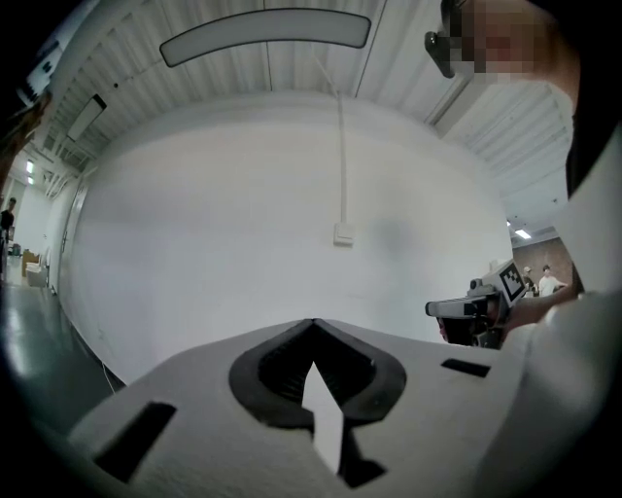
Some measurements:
How far off is the spot at (403, 317) from whoever took this picture?
(1) 37 inches
(2) 24 inches
(3) 59 inches
Answer:
2
How far does the camera sit from the spot at (293, 183)?
(1) 13 inches
(2) 27 inches
Answer:
2
What's the z-distance of the spot at (334, 236) from the camera?
(1) 11 inches
(2) 24 inches
Answer:
2
The spot at (379, 242) and the spot at (217, 236): distance?
(1) 16 inches
(2) 30 inches
Answer:
2
